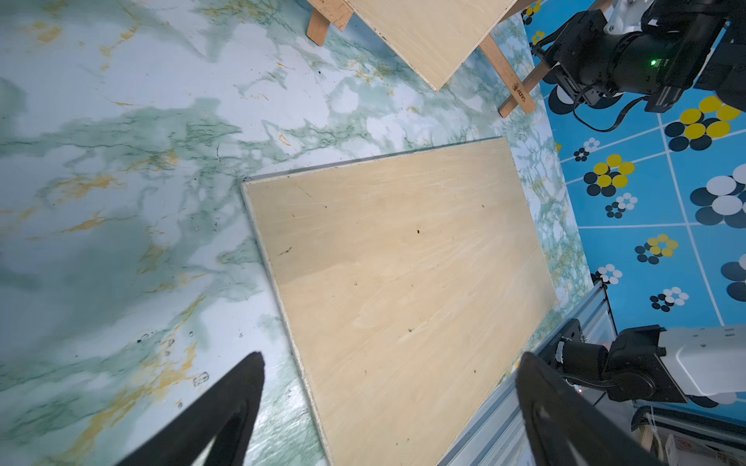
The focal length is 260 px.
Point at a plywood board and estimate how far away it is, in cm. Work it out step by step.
Location: (400, 246)
Opposite edges: (374, 161), (458, 434)
Span in pixels = sqrt((458 - 374)^2 + (434 - 161)^2) = 286 px
Real span: about 29.9 cm
Distance = focal length * real span / span in pixels = 260 * 29.9 / 286 = 27.2 cm
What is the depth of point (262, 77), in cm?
23.8
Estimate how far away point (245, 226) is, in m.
0.208
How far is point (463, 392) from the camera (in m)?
0.306
